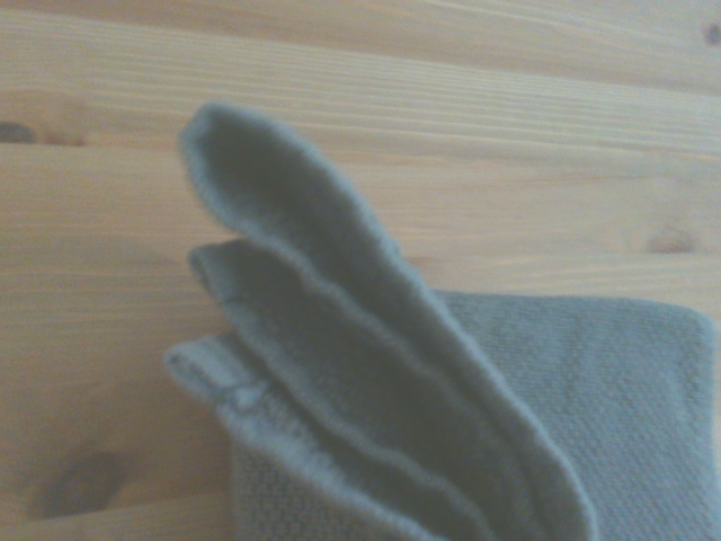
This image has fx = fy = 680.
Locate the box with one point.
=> No box visible
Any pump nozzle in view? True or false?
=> False
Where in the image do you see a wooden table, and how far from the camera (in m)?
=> column 473, row 136, 0.357 m
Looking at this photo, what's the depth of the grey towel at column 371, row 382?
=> Approx. 0.257 m
